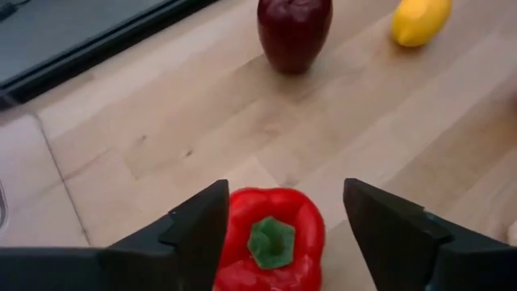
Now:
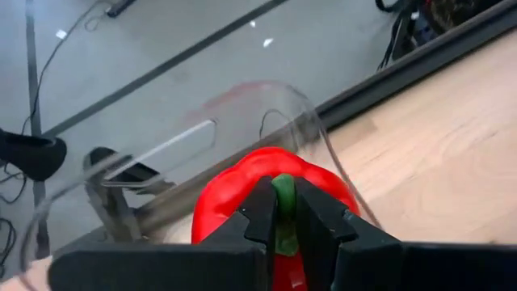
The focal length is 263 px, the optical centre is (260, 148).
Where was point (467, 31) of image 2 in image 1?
[150, 13]
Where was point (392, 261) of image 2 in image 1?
on the gripper
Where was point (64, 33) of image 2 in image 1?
out of view
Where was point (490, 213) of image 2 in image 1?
[144, 123]
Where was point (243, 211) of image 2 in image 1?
on the gripper
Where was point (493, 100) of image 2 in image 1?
[166, 57]
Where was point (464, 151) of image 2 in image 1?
[140, 88]
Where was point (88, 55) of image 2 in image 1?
out of view
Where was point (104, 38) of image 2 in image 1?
out of view
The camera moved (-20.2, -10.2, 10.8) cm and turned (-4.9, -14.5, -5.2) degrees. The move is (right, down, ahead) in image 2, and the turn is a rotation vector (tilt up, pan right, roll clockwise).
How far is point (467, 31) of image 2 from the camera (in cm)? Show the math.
In image 1: (150, 13)
Lens distortion: small
With the camera's turn undone = (150, 13) rotated by (4.9, 14.5, 5.2) degrees = (232, -13)
Disparity in x = 232 - 467 = -235 px
Pixels from centre = 232 - 260 = -28 px
Depth = (focal length × move right - pixels from centre × move ahead) / disparity = (263 × (-20.2) - (-28) × 10.8) / (-235) = (-5312.6 - (-302.4)) / (-235) = -5010.2 / (-235) = 21.3 cm
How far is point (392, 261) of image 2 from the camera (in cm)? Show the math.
In image 1: it moves with the camera, so can't triangulate
Depth ≈ 3.9 cm
